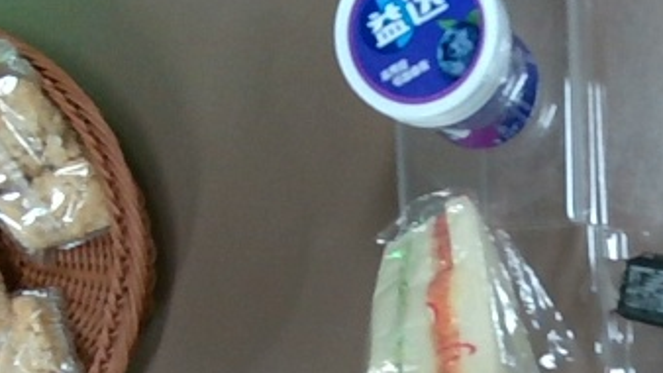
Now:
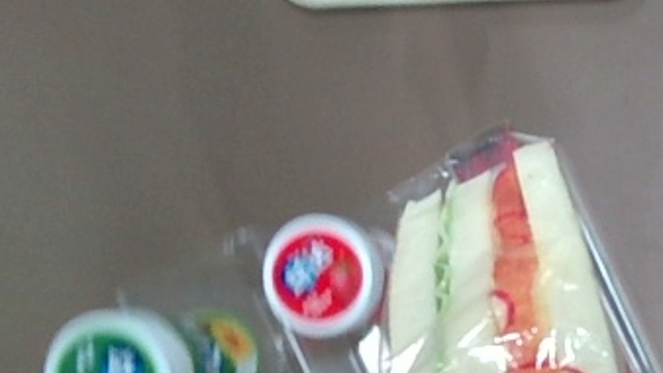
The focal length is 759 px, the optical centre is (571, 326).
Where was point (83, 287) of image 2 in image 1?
out of view
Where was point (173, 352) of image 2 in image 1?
out of view
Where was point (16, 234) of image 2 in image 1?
out of view
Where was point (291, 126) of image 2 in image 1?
out of view
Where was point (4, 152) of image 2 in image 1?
out of view
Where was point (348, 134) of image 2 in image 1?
out of view
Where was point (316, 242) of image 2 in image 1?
out of view
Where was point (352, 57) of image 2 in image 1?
out of view
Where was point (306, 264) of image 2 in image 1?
out of view
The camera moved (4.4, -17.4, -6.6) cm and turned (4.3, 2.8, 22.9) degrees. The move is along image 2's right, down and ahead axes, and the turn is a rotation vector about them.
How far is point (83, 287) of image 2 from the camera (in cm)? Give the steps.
Match in image 1: out of view, so can't triangulate
Depth by eye ≈ 54.1 cm
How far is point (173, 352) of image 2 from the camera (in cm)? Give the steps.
Match in image 1: out of view, so can't triangulate
Depth by eye ≈ 31.0 cm
